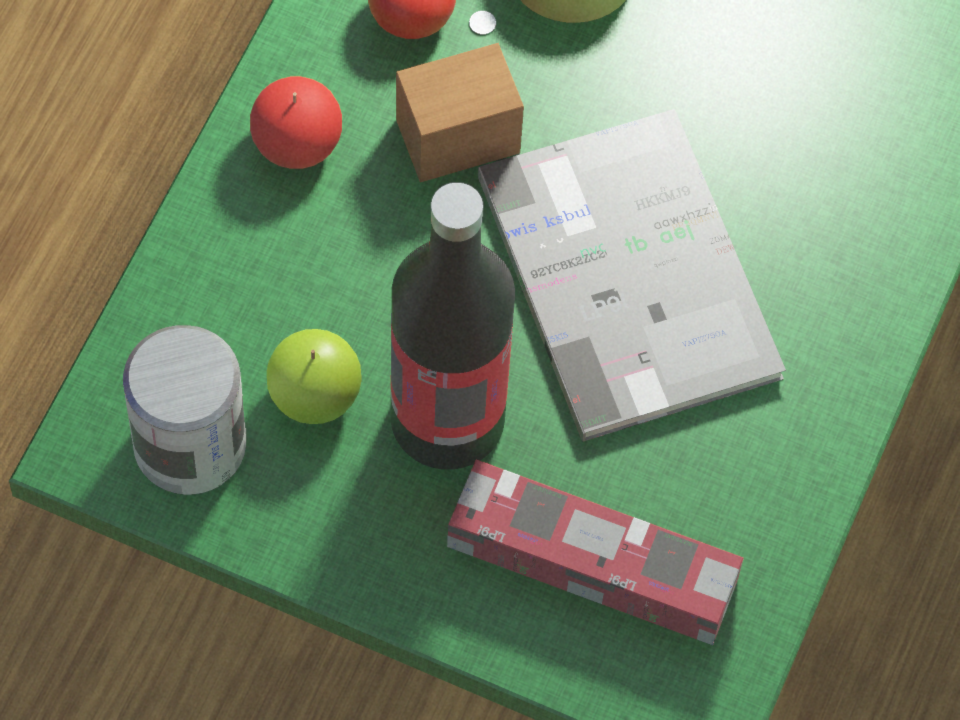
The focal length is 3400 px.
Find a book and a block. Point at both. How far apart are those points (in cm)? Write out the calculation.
Book: pixel (630, 274), depth ≈ 228.9 cm
Block: pixel (459, 112), depth ≈ 228.0 cm
Difference across the image ≈ 15.8 cm
Depth difference = 228.9 - 228.0 = 0.9 cm
Total distance = √(difference across the image² + depth difference²) = √(15.8² + 0.9²) = 15.8 cm
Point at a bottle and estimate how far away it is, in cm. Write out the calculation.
Pixel: (451, 338)
Opposite edges: (391, 326), (512, 326)
Size in the image = 512 - 391 = 121 px
True size ≈ 7.4 cm
Depth = focal length × true size / size in the image = 3400 × 7.4 / 121 = 207.9 cm
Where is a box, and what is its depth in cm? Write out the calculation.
Pixel: (594, 552)
Opposite edges: (458, 501), (729, 601)
Size in the image = √((729 - 458)² + (601 - 501)²) = 289 px
True size ≈ 18.5 cm
Depth = focal length × true size / size in the image = 3400 × 18.5 / 289 = 217.6 cm
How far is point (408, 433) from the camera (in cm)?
221.3
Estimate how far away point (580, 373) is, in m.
2.257
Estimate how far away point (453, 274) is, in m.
2.031
